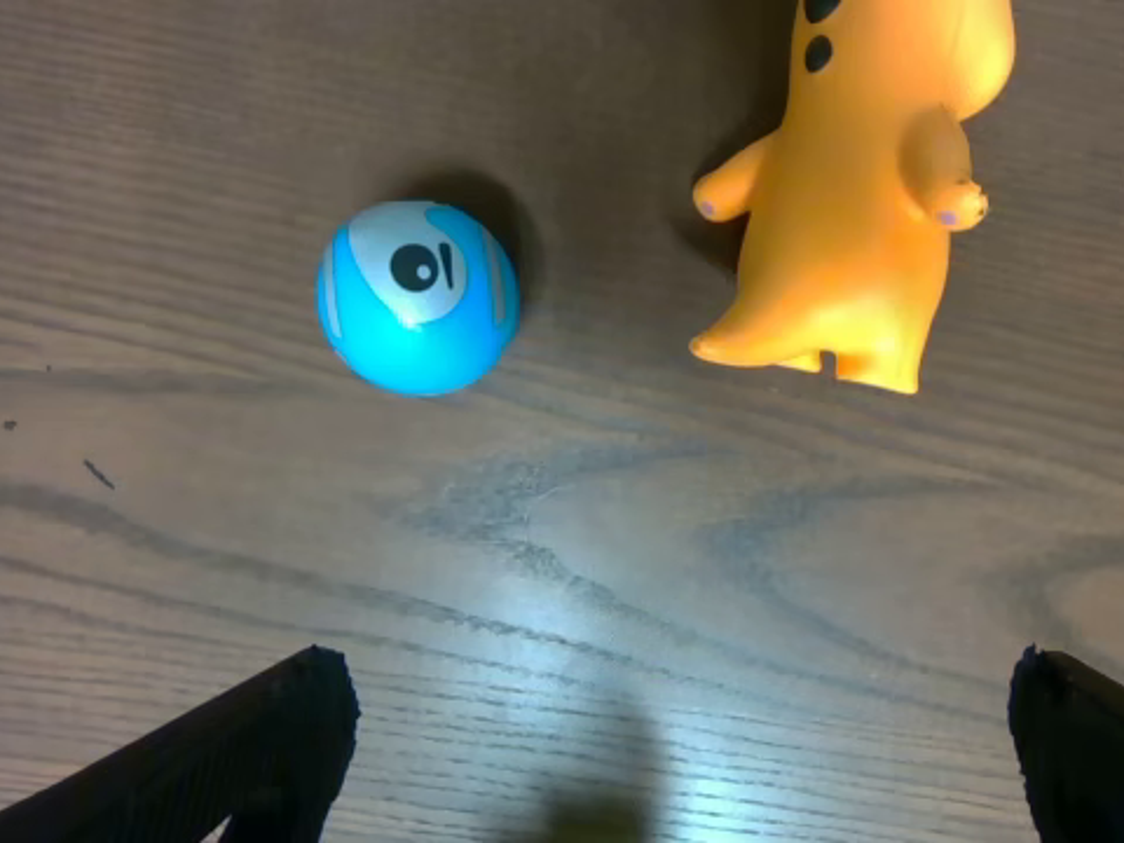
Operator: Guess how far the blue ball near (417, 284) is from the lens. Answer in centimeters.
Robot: around 20.7 centimeters
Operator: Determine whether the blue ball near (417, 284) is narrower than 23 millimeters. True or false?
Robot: false
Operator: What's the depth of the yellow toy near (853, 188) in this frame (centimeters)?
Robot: around 20.9 centimeters
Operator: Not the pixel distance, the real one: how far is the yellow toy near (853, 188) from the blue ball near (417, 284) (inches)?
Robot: around 4.8 inches
